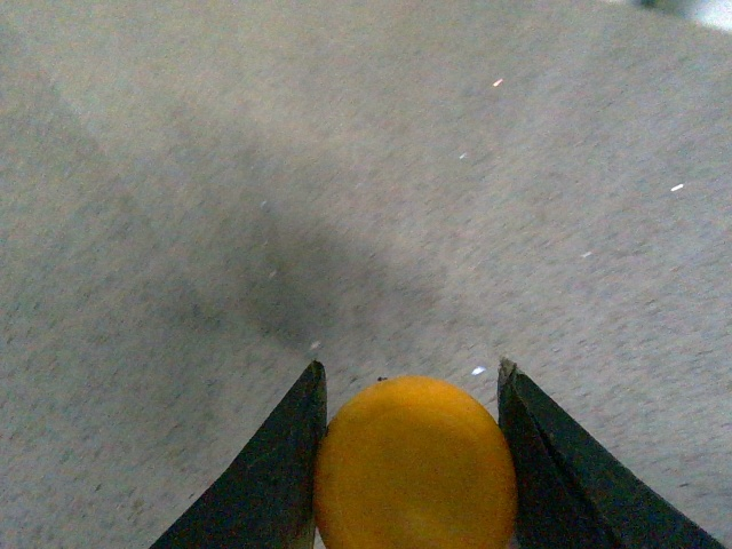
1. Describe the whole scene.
The view looks down on a grey surface with scattered pale flecks and a soft shadow across it. At the bottom, a smooth, rounded orange object sits between two black gripper fingers. The rest of the surface looks clear.
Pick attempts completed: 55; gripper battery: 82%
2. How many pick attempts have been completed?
55 pick attempts
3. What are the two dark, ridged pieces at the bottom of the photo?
They are the two fingers of a gripper.
4. What is the depth value of the spot at [414, 463]? Round it. Use a full sentence.
Relative to the camera, the spot at [414, 463] sits at a depth of 8 centimeters.
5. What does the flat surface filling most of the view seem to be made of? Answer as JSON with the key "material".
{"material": "stone or a stone-like composite"}
